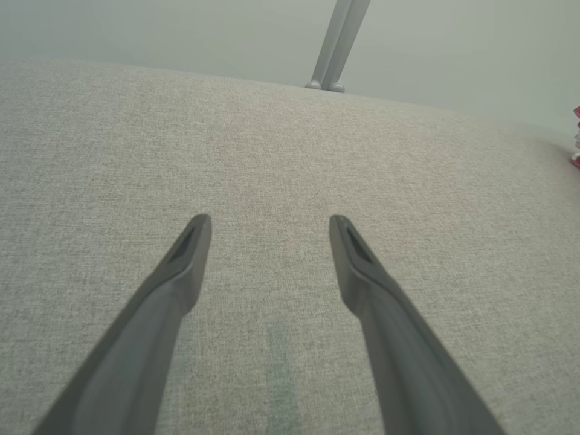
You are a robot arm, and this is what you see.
Compute the depth of the point at (268, 328) in camera coordinates. Give it in cm. Round it. Say it as you would aloud. Answer: Fifteen centimetres.
Of the point at (527, 215) and the point at (357, 299), which has the smaller depth? Answer: The point at (357, 299).
How far is it from the point at (564, 180) over to the point at (374, 335)? Give it in cm. Round it. Say it as you would aloud. Answer: Forty-three centimetres.
